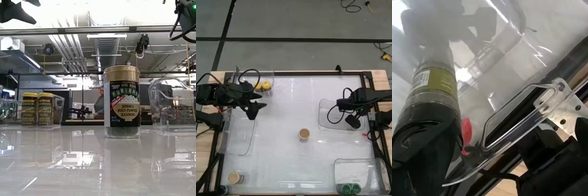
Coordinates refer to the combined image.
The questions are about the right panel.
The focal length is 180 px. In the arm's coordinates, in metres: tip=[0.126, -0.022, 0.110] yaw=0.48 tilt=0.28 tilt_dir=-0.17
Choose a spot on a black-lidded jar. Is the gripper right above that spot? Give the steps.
Black-lidded jar: at (430, 103)
Spot straight below the gripper: (489, 61)
Offset right in the picture ~ -0.056 m
Offset up in the picture ~ 0.005 m, after correcting for the viewing angle (in raw pixels, the point is below the landing spot)
Picture right, in the arm's axes = (cos(yaw), sin(yaw)) = (cos(0.48), sin(0.48)) = (0.887, 0.462)
Picture up, in the arm's axes = (-sin(yaw), cos(yaw)) = (-0.462, 0.887)
Move = offset right * picture right + offset up * picture up = -0.056 * (0.887, 0.462) + 0.005 * (-0.462, 0.887) = (-0.052, -0.021) m
Goal = tip + move = (0.126, -0.022) + (-0.052, -0.021) = (0.074, -0.043) m
Distance to move = sqrt((-0.052)**2 + (-0.021)**2) = 0.056 m
Lined up (within 0.02 m)? 0.056 >= 0.02, so no
